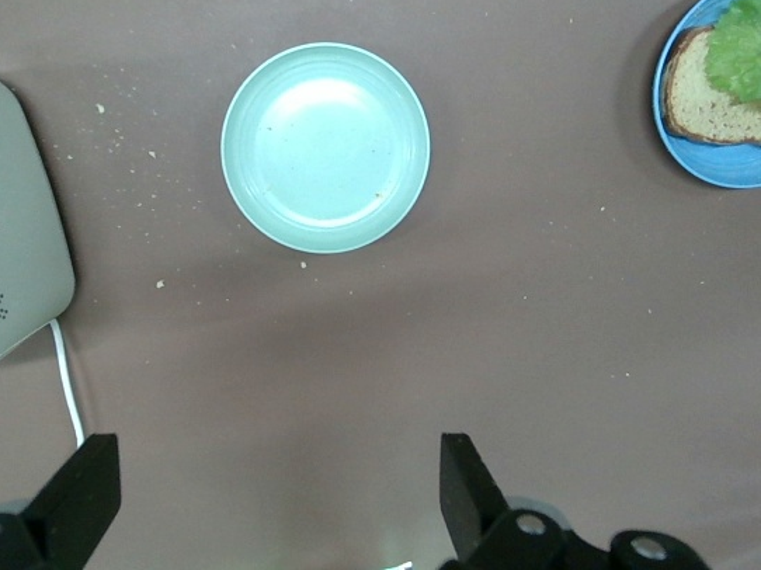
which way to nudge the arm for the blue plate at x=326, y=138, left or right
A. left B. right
B. right
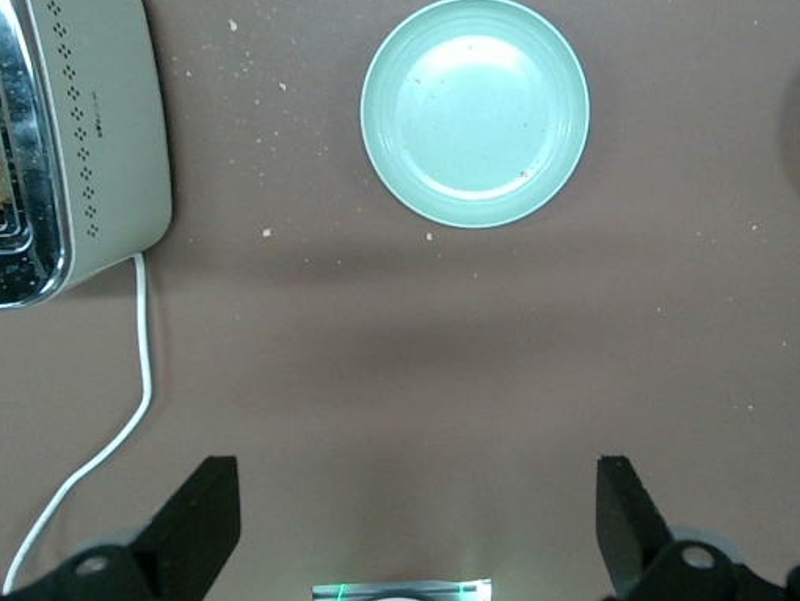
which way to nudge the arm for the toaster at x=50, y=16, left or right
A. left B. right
A. left
